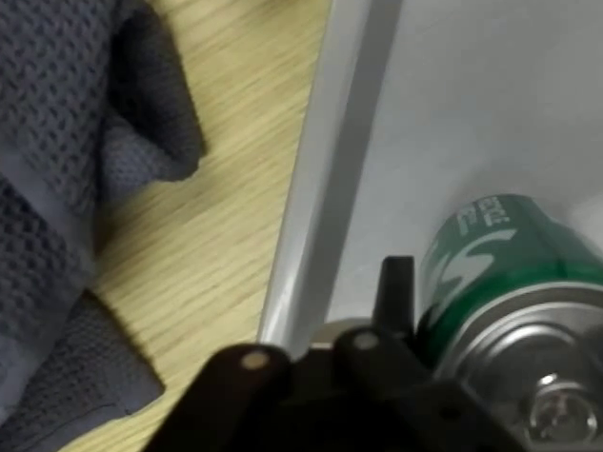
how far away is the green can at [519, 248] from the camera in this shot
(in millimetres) about 146 millimetres
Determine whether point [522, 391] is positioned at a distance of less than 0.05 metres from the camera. no
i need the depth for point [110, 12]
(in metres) about 0.212 metres
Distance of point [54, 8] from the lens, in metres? about 0.206 metres
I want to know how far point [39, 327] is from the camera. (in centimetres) about 22.2 centimetres
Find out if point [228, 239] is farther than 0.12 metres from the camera yes
